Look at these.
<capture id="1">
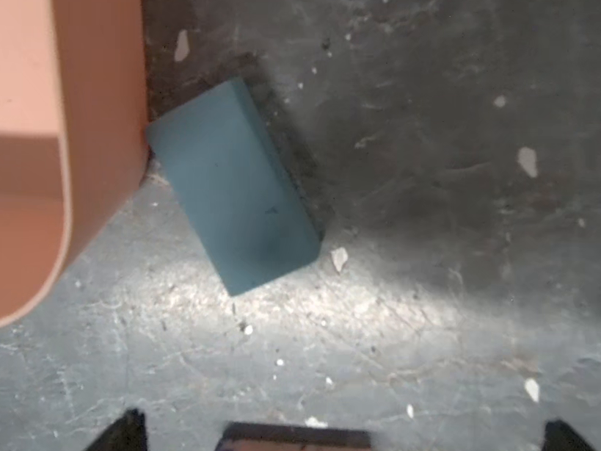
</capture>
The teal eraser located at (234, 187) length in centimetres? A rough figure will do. 4 cm
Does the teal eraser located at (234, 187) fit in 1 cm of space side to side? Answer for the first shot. no
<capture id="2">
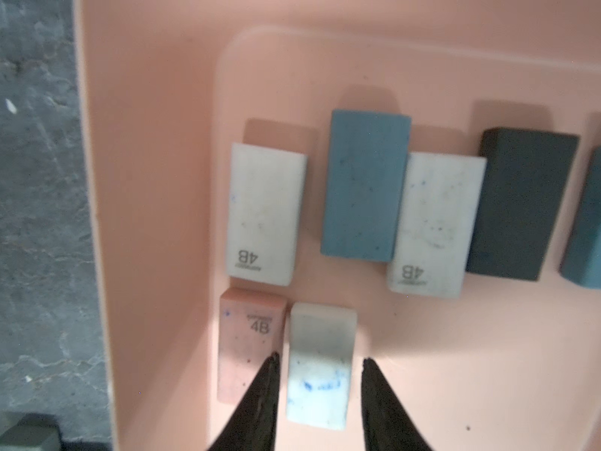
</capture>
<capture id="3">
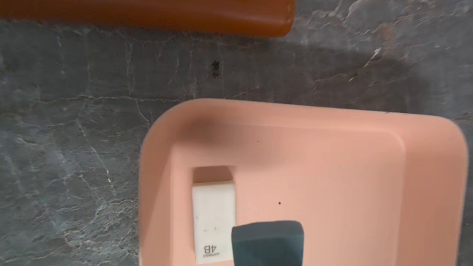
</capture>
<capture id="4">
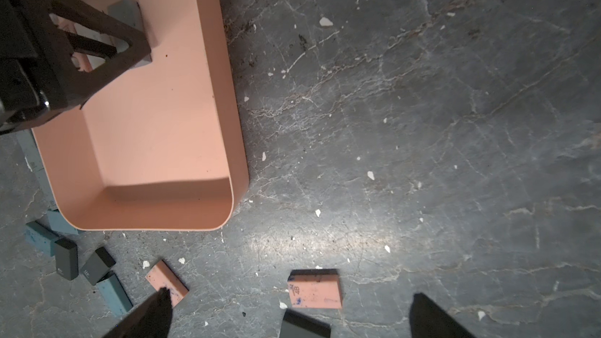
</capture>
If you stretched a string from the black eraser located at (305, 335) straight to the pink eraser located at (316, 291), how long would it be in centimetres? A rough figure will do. 5 cm
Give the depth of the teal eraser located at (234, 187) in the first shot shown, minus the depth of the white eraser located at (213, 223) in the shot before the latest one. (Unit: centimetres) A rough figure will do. -2 cm
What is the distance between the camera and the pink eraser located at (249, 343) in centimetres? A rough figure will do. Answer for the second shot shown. 10 cm
